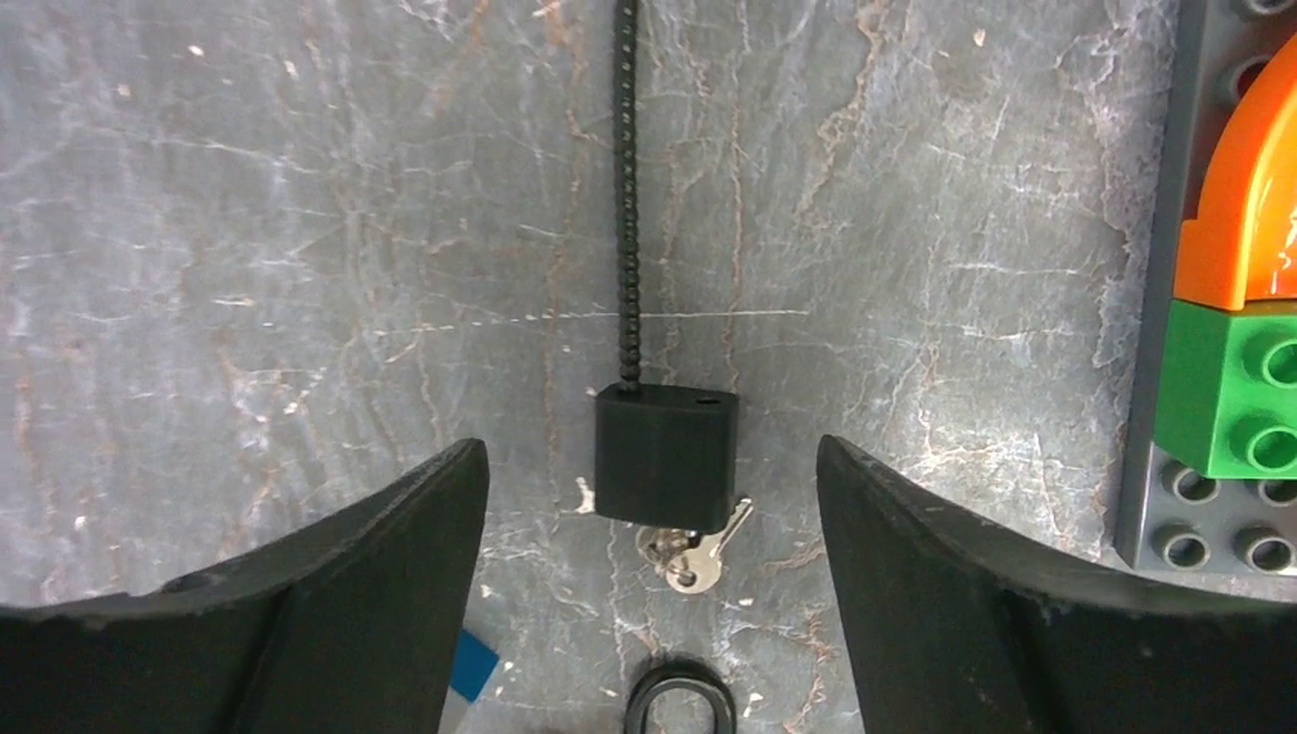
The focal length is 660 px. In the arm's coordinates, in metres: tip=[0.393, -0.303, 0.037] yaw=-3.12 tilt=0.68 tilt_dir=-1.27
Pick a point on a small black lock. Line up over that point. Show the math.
Small black lock: pixel (664, 427)
Going straight down, the gripper lands at: (654, 445)
Offset right in the image ≈ 0.002 m
Offset up in the image ≈ 0.004 m
Image right, in the arm's axes = (cos(yaw), sin(yaw)) = (cos(-3.12), sin(-3.12)) = (-1.000, -0.022)
Image up, in the arm's axes = (-sin(yaw), cos(yaw)) = (0.022, -1.000)
Move = offset right × image right + offset up × image up = 0.002 × (-1.000, -0.022) + 0.004 × (0.022, -1.000) = (-0.002, -0.004) m
New position = tip + move = (0.393, -0.303) + (-0.002, -0.004) = (0.391, -0.307) m
Distance to move = √((-0.002)² + (-0.004)²) = 0.004 m
Lined up to begin with (within 0.02 m)? 0.004 < 0.02, so yes
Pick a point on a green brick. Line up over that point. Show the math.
Green brick: pixel (1227, 393)
Going straight down, the gripper lands at: (654, 445)
Offset right in the image ≈ 0.108 m
Offset up in the image ≈ 0.020 m
Image right, in the arm's axes = (cos(yaw), sin(yaw)) = (cos(-3.12), sin(-3.12)) = (-1.000, -0.022)
Image up, in the arm's axes = (-sin(yaw), cos(yaw)) = (0.022, -1.000)
Move = offset right × image right + offset up × image up = 0.108 × (-1.000, -0.022) + 0.020 × (0.022, -1.000) = (-0.108, -0.022) m
New position = tip + move = (0.393, -0.303) + (-0.108, -0.022) = (0.285, -0.325) m
Distance to move = √((-0.108)² + (-0.022)²) = 0.110 m
Lined up to begin with (within 0.02 m)? 0.110 ≥ 0.02, so no
